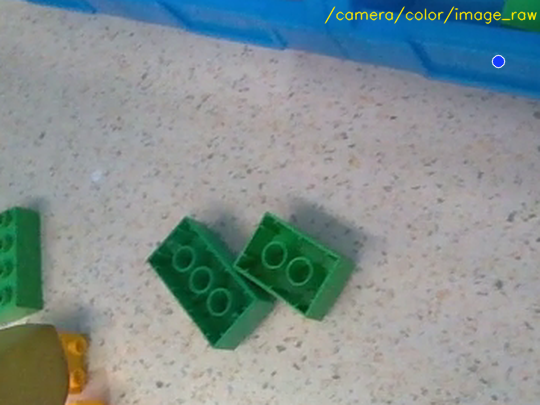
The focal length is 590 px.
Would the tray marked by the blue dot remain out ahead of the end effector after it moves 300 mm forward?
No.
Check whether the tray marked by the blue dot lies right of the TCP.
Yes.
